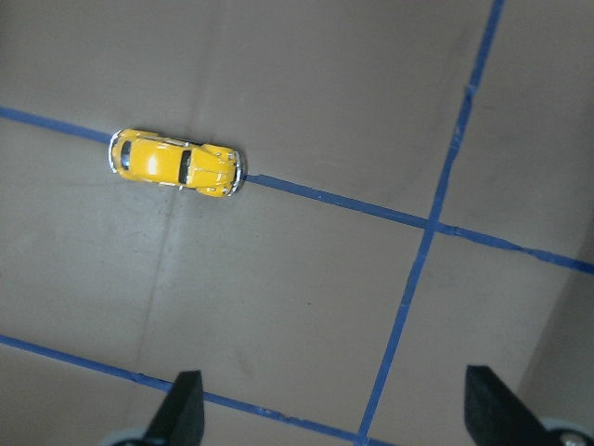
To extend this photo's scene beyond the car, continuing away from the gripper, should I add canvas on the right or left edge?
left
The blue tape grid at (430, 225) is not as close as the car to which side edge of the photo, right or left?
left
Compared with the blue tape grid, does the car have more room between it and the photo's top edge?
no
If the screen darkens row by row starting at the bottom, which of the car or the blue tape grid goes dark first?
the blue tape grid
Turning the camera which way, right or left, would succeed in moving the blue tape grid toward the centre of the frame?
right
